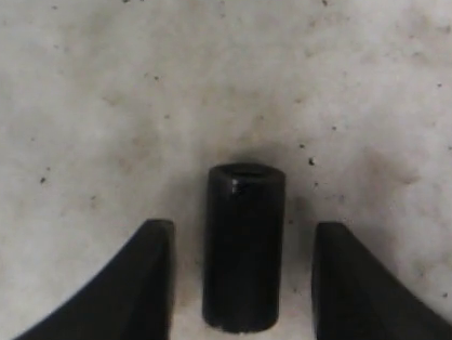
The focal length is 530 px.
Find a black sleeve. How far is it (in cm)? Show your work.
Location: (243, 247)
Endpoints: (238, 333), (247, 163)
Apparent span = √((247 − 238)² + (333 − 163)²) = 170 px
Actual span ≈ 3.8 cm
Depth = focal length × actual span ÷ apparent span = 530 × 3.8 ÷ 170 = 11.8 cm
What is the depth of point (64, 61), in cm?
13.5
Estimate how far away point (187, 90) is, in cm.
13.3
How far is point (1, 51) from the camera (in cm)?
13.6
